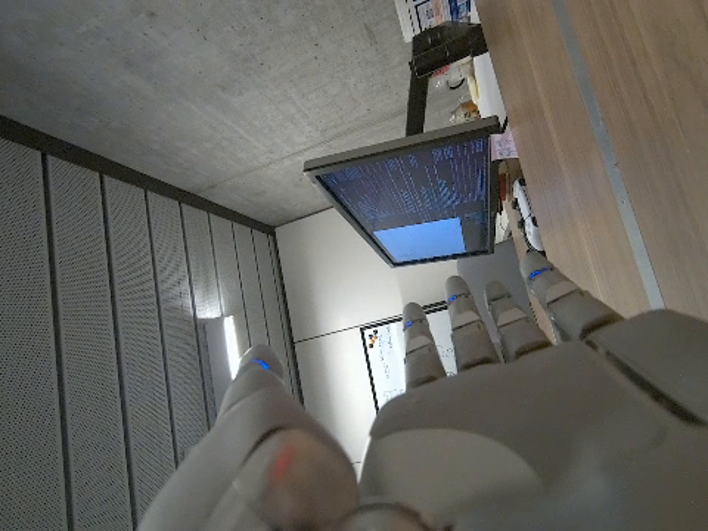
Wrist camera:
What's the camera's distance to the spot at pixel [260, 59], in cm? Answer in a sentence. The camera is separated from the spot at pixel [260, 59] by 130 cm.
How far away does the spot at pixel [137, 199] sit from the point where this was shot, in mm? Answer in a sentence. From the lens, the spot at pixel [137, 199] is about 1765 mm away.
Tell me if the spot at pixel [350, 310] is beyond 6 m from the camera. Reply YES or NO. NO
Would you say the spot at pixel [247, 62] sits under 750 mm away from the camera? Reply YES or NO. NO
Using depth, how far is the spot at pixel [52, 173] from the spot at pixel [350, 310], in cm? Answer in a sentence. The vector from the spot at pixel [52, 173] to the spot at pixel [350, 310] has a length of 166 cm.
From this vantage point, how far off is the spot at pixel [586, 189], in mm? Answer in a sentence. The distance between the lens and the spot at pixel [586, 189] is 279 mm.
